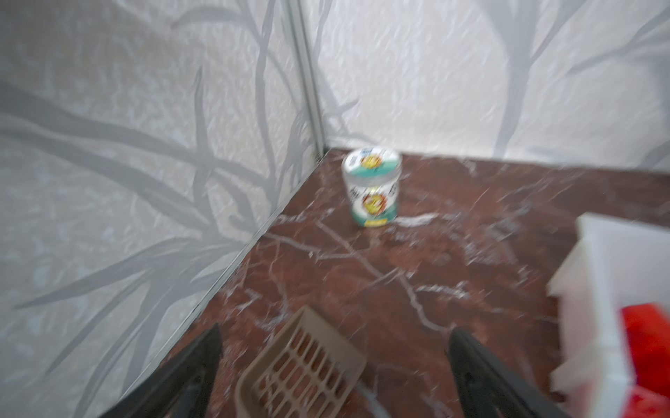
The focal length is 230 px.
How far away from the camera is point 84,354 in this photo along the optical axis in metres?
0.260

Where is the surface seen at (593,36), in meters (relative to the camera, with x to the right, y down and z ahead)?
(0.368, -0.227, 0.333)

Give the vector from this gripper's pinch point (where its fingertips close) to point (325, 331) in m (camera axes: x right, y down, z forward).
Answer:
(-0.008, 0.068, 0.147)

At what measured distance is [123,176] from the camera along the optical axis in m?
0.269

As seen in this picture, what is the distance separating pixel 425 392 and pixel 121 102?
413 mm

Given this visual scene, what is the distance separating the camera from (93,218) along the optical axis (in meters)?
0.251

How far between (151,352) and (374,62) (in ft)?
1.895

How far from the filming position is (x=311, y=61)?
51.3cm

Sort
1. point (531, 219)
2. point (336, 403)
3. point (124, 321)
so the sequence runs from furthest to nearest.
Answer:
point (531, 219)
point (124, 321)
point (336, 403)

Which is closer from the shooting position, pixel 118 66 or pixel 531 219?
pixel 118 66

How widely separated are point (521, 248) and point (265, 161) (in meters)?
0.430

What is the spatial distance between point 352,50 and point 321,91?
0.351ft

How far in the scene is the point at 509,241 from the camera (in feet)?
1.009

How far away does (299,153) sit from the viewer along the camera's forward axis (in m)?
0.558

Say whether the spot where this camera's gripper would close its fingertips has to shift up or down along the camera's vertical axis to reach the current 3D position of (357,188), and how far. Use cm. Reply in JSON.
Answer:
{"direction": "up", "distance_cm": 7.6}

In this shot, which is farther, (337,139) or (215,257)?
(337,139)

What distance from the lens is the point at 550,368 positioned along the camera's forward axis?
0.680ft

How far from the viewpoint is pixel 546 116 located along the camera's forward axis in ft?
1.329

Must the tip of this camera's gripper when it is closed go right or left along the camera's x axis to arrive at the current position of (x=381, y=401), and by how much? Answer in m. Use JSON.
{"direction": "right", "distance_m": 0.043}

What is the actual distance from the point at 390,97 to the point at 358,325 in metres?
0.416

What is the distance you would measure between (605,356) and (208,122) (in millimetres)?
456

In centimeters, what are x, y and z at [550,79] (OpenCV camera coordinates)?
(34.7, -19.1, 37.6)

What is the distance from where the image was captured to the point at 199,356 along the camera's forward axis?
0.081m

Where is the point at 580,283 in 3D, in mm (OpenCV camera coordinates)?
(214, 61, 203)

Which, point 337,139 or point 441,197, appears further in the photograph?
point 337,139

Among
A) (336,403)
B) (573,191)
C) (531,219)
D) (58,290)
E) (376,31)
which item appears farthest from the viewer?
(376,31)

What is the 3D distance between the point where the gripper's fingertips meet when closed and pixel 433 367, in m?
0.183
